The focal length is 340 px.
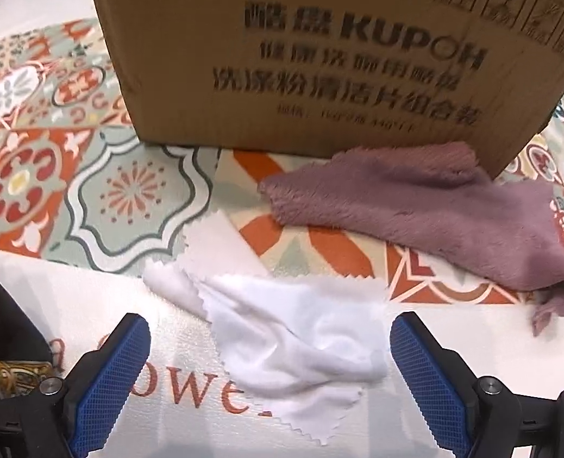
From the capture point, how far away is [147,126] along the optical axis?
0.174 meters

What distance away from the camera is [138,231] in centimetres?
16.4

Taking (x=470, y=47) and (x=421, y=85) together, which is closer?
(x=470, y=47)

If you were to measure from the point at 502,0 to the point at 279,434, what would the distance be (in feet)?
0.652

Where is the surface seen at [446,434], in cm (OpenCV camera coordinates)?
(4.4, 5.4, 6.8)

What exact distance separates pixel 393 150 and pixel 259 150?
0.076 m

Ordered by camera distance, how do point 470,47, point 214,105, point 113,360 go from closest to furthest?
point 113,360 < point 470,47 < point 214,105

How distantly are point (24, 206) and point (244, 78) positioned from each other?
0.157 metres

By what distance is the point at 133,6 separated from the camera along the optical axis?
0.344 ft

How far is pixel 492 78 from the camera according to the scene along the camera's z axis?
121mm

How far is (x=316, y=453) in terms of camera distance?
0.119 metres

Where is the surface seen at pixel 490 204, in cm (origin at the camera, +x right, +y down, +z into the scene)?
(12.8, -1.5, 17.7)

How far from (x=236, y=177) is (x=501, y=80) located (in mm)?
149

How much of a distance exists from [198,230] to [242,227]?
2.3cm

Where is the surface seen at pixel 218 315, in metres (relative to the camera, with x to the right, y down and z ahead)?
(-0.028, 0.039, 0.145)

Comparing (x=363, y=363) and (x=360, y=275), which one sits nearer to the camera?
(x=363, y=363)

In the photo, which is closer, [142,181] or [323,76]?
[323,76]

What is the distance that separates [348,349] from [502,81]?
0.475ft

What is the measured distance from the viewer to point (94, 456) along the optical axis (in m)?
0.107

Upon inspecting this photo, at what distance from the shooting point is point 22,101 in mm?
215

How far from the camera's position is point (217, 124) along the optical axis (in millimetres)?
172

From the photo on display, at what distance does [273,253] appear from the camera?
0.537ft

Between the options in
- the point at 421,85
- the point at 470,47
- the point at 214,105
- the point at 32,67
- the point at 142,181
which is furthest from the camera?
the point at 32,67
